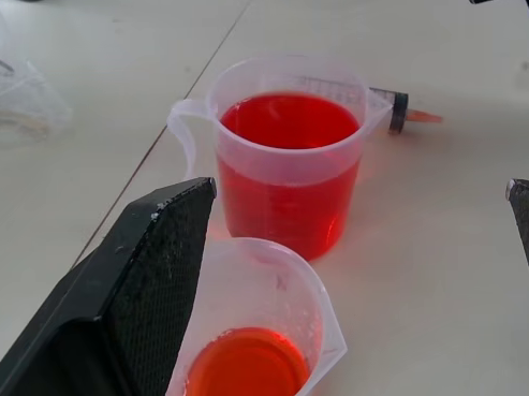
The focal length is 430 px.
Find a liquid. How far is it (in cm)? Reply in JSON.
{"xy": [244, 376], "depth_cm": 20.8}
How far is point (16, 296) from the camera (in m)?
0.240
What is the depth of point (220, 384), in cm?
20.3
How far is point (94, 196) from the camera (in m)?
0.297
